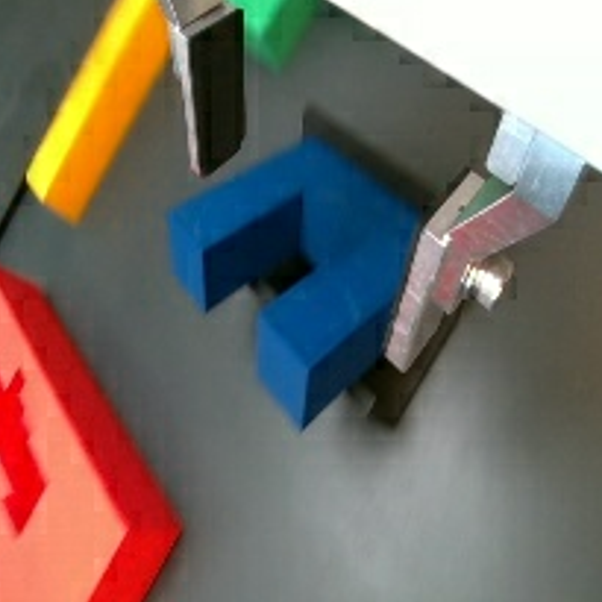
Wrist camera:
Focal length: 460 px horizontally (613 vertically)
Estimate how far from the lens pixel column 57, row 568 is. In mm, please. 251mm
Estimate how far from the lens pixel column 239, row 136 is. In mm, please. 173mm
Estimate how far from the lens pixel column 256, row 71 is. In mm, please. 353mm
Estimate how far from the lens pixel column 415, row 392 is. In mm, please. 250mm
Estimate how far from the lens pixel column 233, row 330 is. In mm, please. 306mm
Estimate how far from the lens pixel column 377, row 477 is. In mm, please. 247mm
